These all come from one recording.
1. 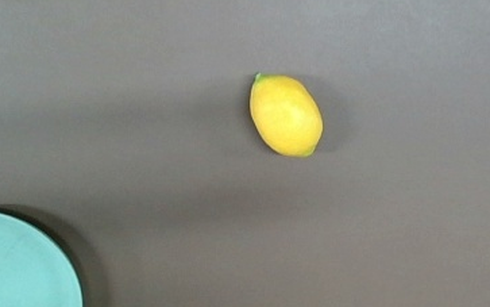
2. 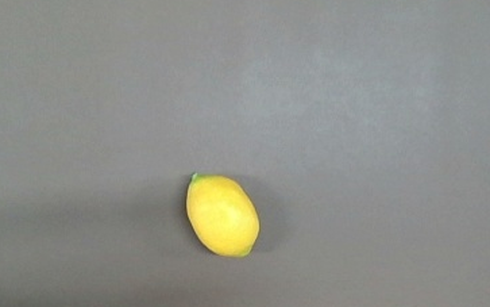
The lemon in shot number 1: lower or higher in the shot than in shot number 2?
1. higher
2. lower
1
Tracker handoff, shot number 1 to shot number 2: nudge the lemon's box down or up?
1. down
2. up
1
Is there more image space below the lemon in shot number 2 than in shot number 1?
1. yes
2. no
2
